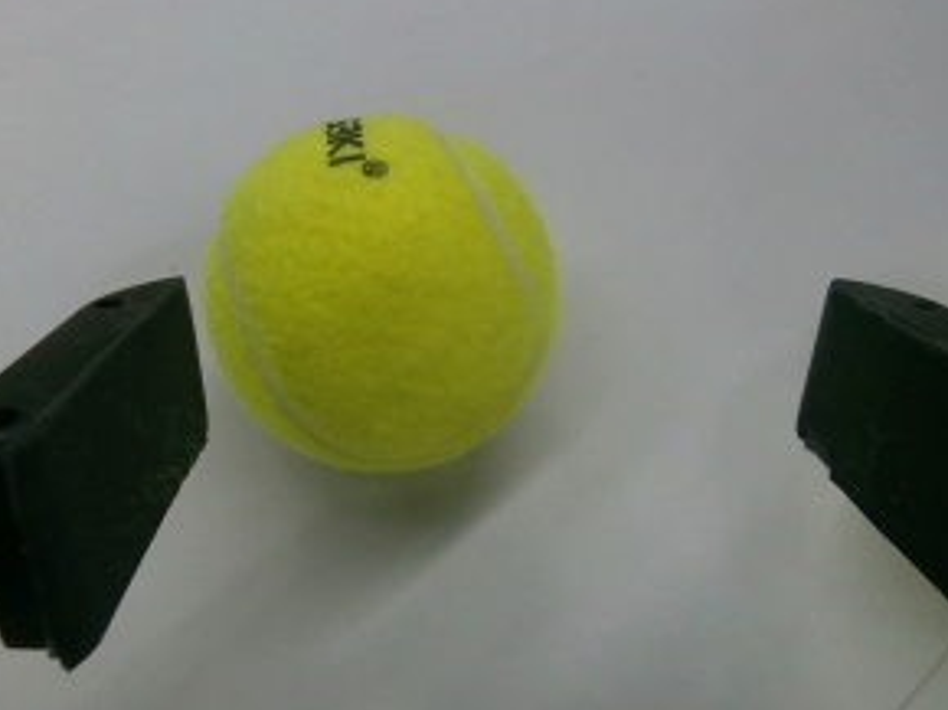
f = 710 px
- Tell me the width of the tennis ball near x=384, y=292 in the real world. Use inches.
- 2.3 inches.
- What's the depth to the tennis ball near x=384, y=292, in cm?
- 10.5 centimeters.
